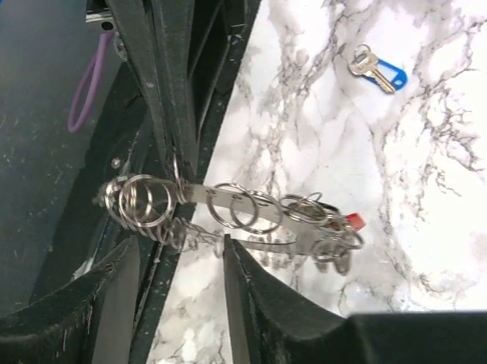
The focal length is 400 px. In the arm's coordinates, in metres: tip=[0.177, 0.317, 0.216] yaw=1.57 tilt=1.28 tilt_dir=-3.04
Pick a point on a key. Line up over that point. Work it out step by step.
Key: at (365, 62)
Spot straight below the gripper: (272, 308)
Gap right in the image ≈ 0.109 m
Gap up in the image ≈ 0.219 m
Image right, in the arm's axes = (cos(yaw), sin(yaw)) = (cos(1.57), sin(1.57)) = (0.001, 1.000)
Image up, in the arm's axes = (-sin(yaw), cos(yaw)) = (-1.000, 0.001)
Move = gap right × image right + gap up × image up = 0.109 × (0.001, 1.000) + 0.219 × (-1.000, 0.001) = (-0.219, 0.109) m
Goal = tip + move = (0.177, 0.317) + (-0.219, 0.109) = (-0.042, 0.426) m
Distance to move = √((-0.219)² + 0.109²) = 0.245 m
Already lined up (within 0.02 m)? 0.245 ≥ 0.02, so no
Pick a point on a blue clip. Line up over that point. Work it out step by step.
Blue clip: at (400, 79)
Spot straight below the gripper: (272, 308)
Gap right in the image ≈ 0.134 m
Gap up in the image ≈ 0.194 m
Image right, in the arm's axes = (cos(yaw), sin(yaw)) = (cos(1.57), sin(1.57)) = (0.001, 1.000)
Image up, in the arm's axes = (-sin(yaw), cos(yaw)) = (-1.000, 0.001)
Move = gap right × image right + gap up × image up = 0.134 × (0.001, 1.000) + 0.194 × (-1.000, 0.001) = (-0.194, 0.134) m
Goal = tip + move = (0.177, 0.317) + (-0.194, 0.134) = (-0.017, 0.451) m
Distance to move = √((-0.194)² + 0.134²) = 0.236 m
Already lined up (within 0.02 m)? 0.236 ≥ 0.02, so no
